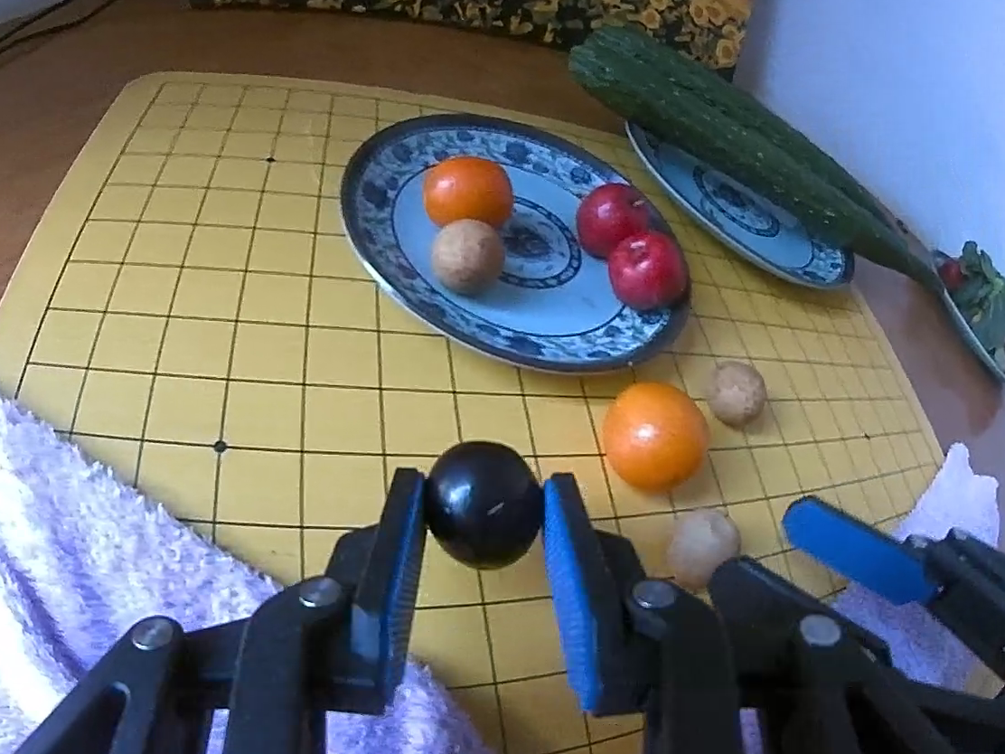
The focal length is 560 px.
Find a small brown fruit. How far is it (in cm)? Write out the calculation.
Position in the image: (468, 255)
Edges: (468, 219), (468, 295)
Size in pixels = 295 - 219 = 76 px
Physical size ~ 2.6 cm
Distance from the camera = focal length * physical size / size in pixels = 560 * 2.6 / 76 = 19.2 cm
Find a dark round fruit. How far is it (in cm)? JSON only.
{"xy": [483, 495], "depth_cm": 11.1}
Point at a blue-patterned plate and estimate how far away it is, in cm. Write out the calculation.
Position in the image: (554, 312)
Edges: (349, 160), (682, 326)
Size in pixels = sqrt((682 - 349)**2 + (326 - 160)**2) = 372 px
Physical size ~ 14.6 cm
Distance from the camera = focal length * physical size / size in pixels = 560 * 14.6 / 372 = 22.0 cm
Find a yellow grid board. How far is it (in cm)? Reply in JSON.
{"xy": [192, 300], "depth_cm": 16.7}
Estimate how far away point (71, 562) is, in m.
0.100
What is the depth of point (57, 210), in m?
0.170
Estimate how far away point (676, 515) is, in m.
0.171
